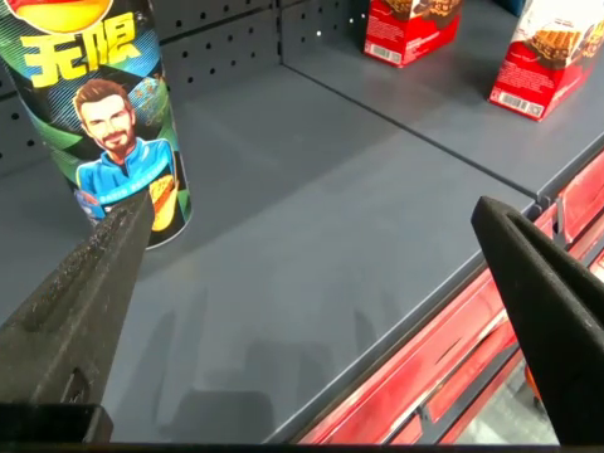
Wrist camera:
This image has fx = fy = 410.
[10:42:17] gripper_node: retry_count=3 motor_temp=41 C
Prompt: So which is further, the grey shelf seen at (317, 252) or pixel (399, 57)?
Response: Farther: pixel (399, 57)

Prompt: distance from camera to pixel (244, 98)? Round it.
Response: Pixel (244, 98) sits about 0.41 m away.

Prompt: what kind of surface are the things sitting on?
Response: they're on a smooth dark grey shelf with a perforated back panel.

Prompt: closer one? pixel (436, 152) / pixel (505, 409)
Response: The closer one is pixel (436, 152).

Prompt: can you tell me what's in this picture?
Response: a gripper's two dark fingers reach over a grey store-style shelf, with a colorful can showing a cartoon bearded man on the left and a couple of red boxes toward the back right.

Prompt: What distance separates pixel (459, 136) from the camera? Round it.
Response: 0.37 m from the camera.

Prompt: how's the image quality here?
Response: well lit but a bit soft

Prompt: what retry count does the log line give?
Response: the log gives a retry count of 3.

